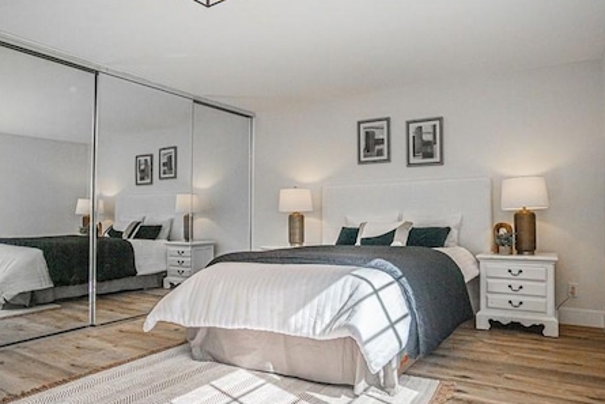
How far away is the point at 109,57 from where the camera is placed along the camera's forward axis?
3.81 m

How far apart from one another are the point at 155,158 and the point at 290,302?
267cm

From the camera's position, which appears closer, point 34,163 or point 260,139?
point 34,163

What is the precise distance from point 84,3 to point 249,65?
1.44m

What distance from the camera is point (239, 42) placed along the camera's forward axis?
3510mm

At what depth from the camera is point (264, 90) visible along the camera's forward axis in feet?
15.6

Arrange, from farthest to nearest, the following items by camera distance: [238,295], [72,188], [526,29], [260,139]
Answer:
[260,139] > [72,188] > [526,29] > [238,295]

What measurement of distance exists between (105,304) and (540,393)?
3546 mm

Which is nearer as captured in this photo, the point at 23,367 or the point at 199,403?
the point at 199,403

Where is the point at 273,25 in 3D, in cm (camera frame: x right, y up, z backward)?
(-20, 127, -320)

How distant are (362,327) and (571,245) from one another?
2667 millimetres

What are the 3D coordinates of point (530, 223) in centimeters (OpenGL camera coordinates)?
(199, -19, -359)

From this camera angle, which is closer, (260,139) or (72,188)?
(72,188)

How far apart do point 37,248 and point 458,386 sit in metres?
3.32

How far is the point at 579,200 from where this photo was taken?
3.65 metres

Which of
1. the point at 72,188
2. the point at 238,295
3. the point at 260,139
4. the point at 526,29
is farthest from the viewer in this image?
the point at 260,139

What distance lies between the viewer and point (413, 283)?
8.52 ft

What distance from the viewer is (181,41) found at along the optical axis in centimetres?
350

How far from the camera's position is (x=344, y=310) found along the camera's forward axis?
2.17 m

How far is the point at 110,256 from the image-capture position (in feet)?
13.2

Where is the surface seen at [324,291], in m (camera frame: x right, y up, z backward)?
(0.12, -0.49, -2.29)

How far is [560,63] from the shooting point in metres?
3.78

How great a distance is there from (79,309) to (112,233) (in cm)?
71
